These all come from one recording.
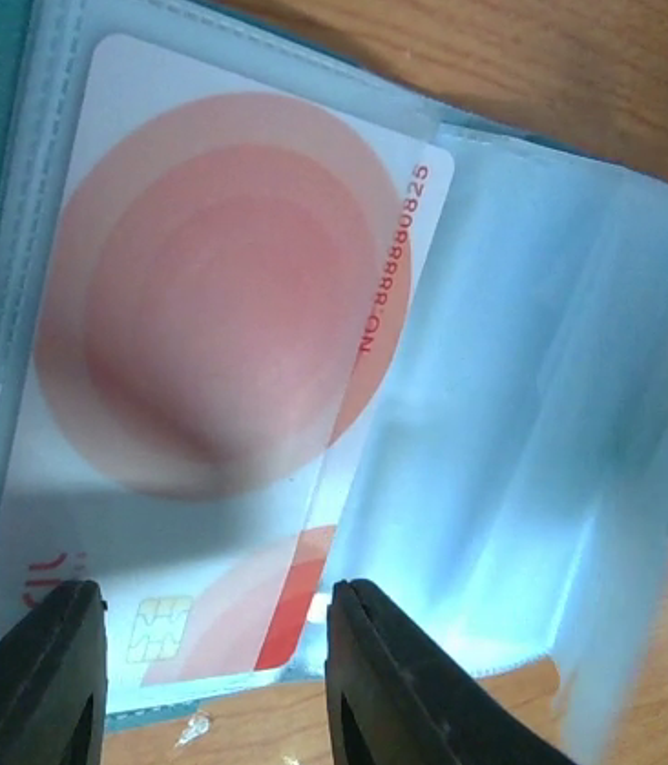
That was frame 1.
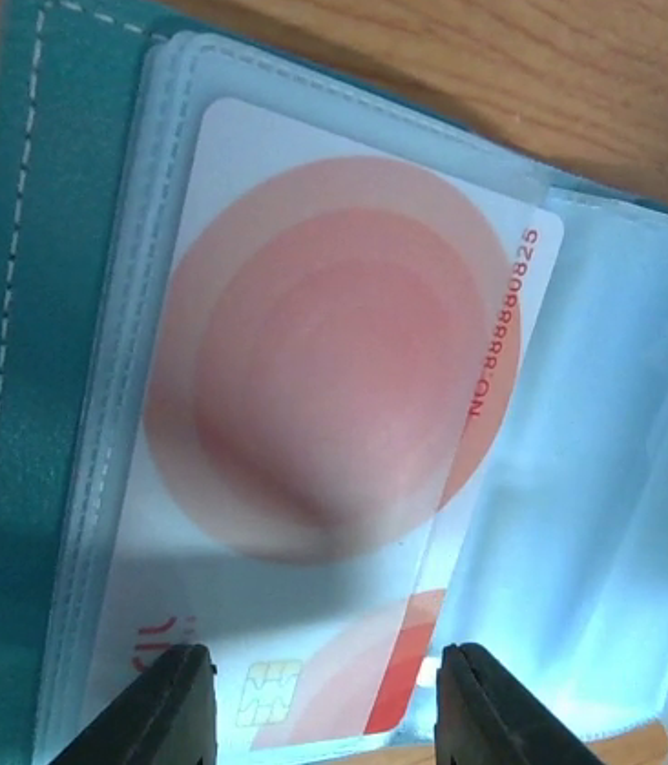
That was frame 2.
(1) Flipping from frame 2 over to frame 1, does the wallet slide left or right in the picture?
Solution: left
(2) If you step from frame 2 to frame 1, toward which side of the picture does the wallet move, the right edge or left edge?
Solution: left edge
